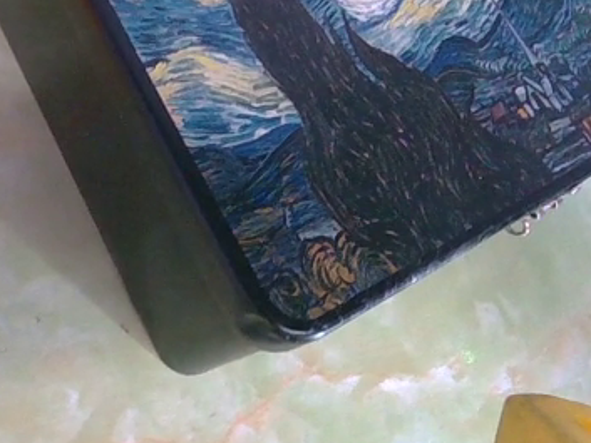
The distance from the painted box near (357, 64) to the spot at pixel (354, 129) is 23 mm.
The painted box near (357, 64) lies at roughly 196 mm from the camera.
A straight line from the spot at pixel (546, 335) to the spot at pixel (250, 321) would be 197 mm long.
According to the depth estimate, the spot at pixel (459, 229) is 192 mm from the camera.
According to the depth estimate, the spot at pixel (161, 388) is 224 mm from the camera.
